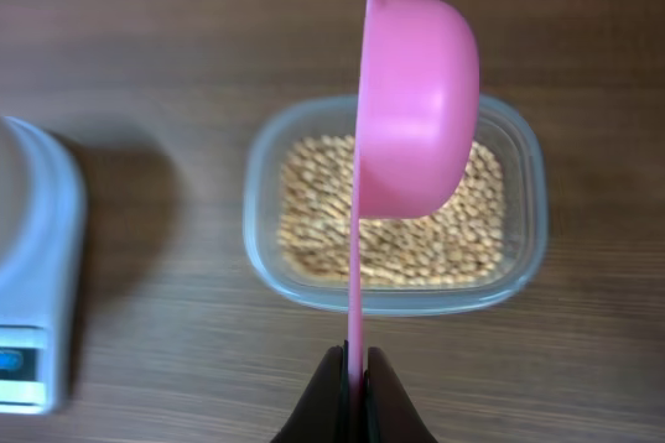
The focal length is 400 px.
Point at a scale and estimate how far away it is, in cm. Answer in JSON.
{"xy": [22, 182], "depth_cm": 26.8}
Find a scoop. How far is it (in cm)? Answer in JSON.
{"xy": [419, 64], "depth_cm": 10.3}
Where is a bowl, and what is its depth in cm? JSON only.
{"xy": [320, 116], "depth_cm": 23.4}
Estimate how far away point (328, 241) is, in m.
0.252
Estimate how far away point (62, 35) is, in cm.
35.6
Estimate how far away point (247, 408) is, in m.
0.275
